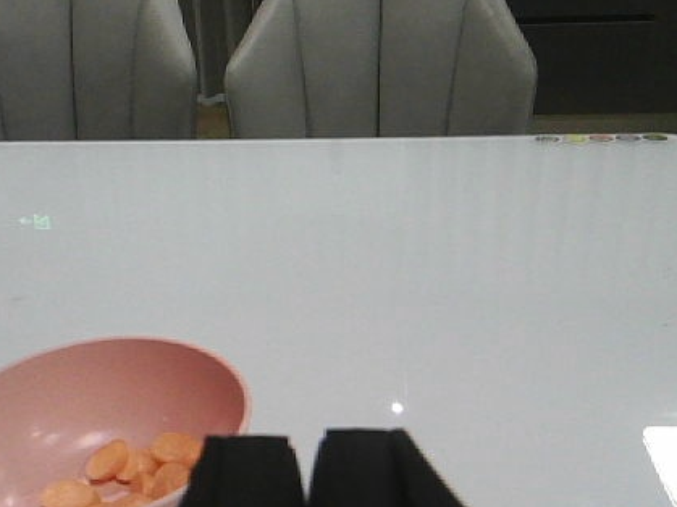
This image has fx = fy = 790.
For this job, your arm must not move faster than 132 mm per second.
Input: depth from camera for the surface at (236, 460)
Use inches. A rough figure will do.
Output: 4 in.
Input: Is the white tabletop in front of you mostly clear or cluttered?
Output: Mostly clear
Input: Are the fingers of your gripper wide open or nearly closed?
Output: Nearly closed
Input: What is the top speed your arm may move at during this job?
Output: My arm may move at up to 132 mm per second.
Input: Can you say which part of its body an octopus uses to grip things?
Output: The suckers on its arms
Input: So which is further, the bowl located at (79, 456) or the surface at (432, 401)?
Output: The surface at (432, 401).
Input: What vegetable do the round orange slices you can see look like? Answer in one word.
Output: Carrot
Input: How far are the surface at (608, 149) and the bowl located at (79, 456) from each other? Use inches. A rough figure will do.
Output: 25 in.
